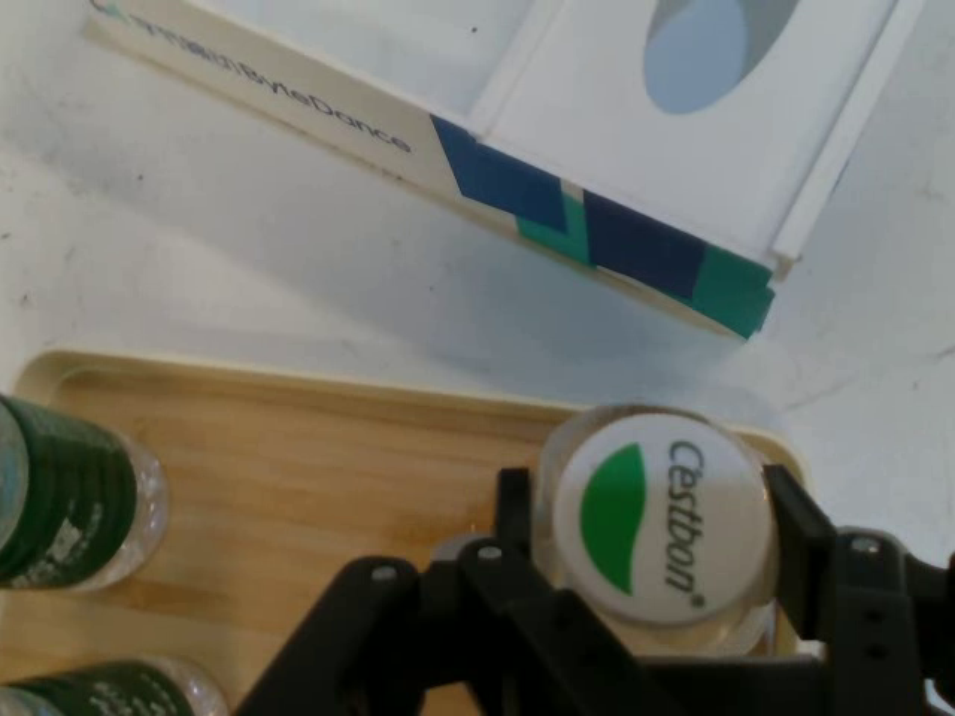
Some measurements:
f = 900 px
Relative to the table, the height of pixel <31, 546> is 8.2cm.
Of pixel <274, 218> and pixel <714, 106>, pixel <714, 106> is higher.
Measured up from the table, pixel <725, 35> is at 7.2cm.
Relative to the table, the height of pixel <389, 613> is 20.5cm.
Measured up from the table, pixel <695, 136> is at 7.2cm.
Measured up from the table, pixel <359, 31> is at 0.0cm.
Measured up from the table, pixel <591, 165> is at 7.3cm.
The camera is 33.1cm above the table.
